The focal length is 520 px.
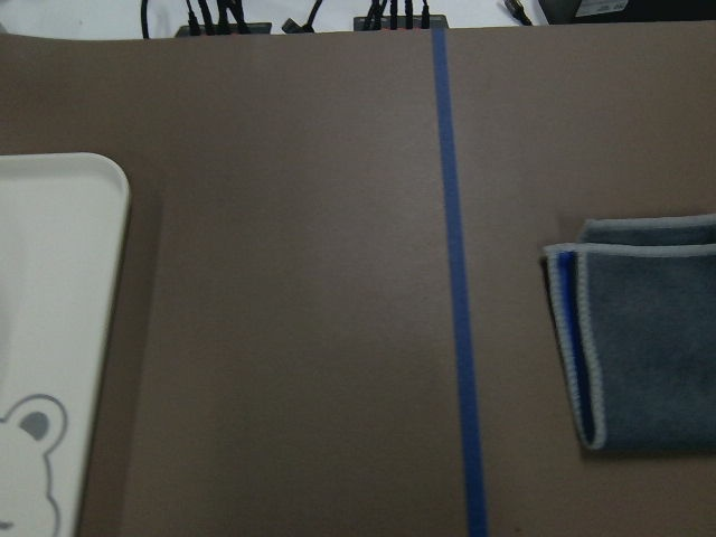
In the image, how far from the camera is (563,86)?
0.372 metres

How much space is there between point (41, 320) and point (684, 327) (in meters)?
0.375

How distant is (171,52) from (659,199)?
0.360 m

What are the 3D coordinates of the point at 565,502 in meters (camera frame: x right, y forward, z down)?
(0.108, 0.271, 0.124)

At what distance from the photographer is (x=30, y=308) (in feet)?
1.023

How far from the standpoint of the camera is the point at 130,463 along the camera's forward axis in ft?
0.916

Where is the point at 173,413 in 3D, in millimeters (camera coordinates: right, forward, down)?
(-104, 289, 82)

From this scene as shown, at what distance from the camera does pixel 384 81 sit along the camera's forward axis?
0.376 metres

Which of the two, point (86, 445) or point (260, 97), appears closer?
point (86, 445)

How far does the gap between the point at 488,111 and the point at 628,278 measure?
0.483ft

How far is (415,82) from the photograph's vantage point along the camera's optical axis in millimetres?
375

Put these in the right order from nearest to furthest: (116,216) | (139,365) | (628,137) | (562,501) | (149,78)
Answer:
(562,501) < (139,365) < (116,216) < (628,137) < (149,78)

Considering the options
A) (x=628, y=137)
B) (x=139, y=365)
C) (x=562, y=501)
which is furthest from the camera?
(x=628, y=137)

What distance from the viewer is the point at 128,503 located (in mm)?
272

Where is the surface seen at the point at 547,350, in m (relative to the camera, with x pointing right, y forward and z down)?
(0.109, 0.300, 0.049)

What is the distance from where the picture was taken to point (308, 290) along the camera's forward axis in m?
0.316

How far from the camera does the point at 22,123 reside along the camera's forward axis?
0.363 meters

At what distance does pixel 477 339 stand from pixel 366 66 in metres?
0.215

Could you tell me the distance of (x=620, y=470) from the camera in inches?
10.87

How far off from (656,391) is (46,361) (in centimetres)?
34.3

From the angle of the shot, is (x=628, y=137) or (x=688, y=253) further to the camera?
(x=628, y=137)

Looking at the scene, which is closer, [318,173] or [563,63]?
[318,173]

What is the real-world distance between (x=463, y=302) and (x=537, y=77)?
0.184 metres
